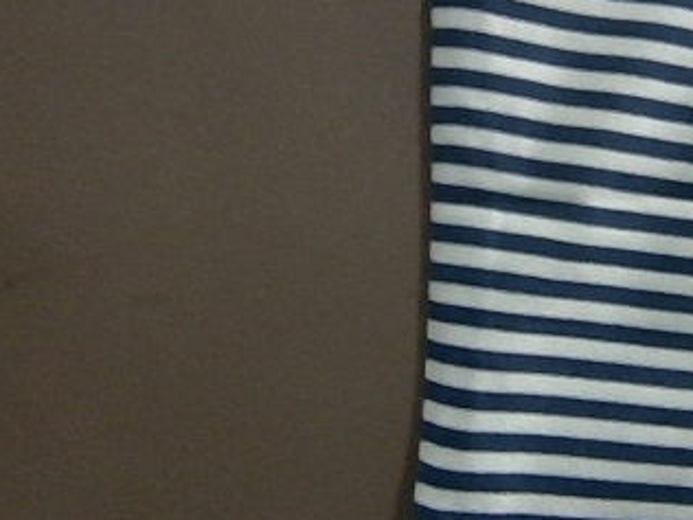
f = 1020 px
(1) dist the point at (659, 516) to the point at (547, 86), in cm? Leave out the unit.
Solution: 7.4
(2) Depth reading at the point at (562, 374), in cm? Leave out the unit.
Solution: 16.8
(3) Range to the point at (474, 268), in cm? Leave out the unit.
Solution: 16.6
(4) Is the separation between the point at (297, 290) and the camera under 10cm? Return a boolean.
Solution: false
